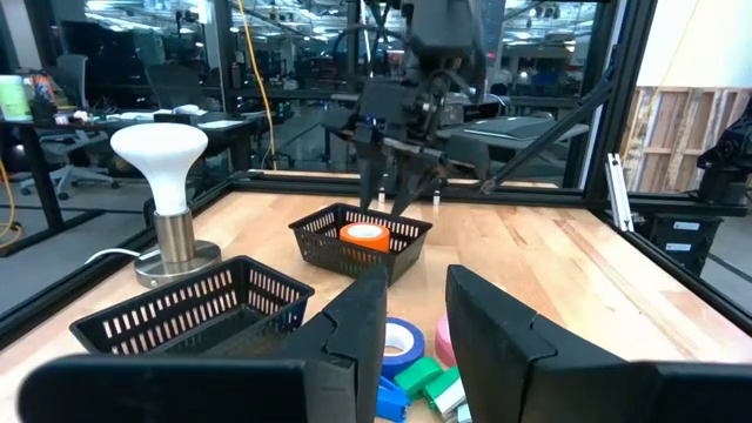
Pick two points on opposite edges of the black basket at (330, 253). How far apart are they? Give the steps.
True size: about 17.3 cm
Edge pixels: (289, 227), (418, 256)
Size in the image = sqrt((418 - 289)^2 + (256 - 227)^2) = 132 px
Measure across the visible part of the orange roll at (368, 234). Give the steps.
True size: about 6.3 cm
Edge pixels: (343, 227), (389, 241)
Size in the image = sqrt((389 - 343)^2 + (241 - 227)^2) = 48 px
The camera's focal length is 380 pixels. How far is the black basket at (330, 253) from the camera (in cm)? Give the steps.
Distance from the camera = focal length * true size / size in the image = 380 * 17.3 / 132 = 49.8 cm
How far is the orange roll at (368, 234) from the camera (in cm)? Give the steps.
Distance from the camera = focal length * true size / size in the image = 380 * 6.3 / 48 = 49.9 cm
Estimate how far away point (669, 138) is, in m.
3.429
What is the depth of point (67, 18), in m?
3.180
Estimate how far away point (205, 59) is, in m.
3.323
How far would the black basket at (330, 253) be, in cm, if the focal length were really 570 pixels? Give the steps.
Distance from the camera = focal length * true size / size in the image = 570 * 17.3 / 132 = 74.7 cm
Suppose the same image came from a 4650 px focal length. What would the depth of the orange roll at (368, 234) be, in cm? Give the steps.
Distance from the camera = focal length * true size / size in the image = 4650 * 6.3 / 48 = 610.3 cm
